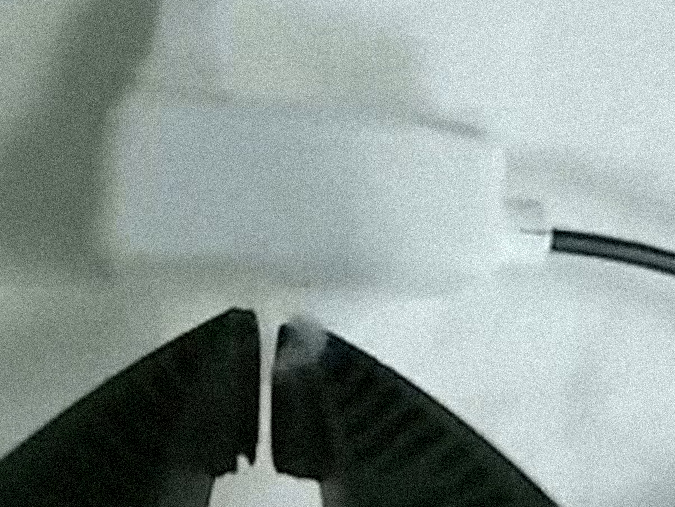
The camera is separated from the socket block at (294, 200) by 4.8 inches.
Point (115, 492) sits 4.0 inches from the camera.
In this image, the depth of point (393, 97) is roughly 6.1 inches.
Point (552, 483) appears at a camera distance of 6.1 inches.
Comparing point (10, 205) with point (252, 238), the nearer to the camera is point (252, 238).
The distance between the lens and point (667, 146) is 6.2 inches.
